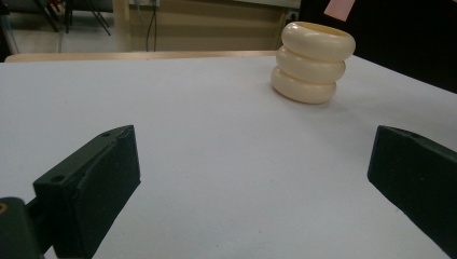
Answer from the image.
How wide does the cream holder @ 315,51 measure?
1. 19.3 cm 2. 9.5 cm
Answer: 2. 9.5 cm
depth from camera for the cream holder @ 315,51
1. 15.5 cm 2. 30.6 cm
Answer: 2. 30.6 cm
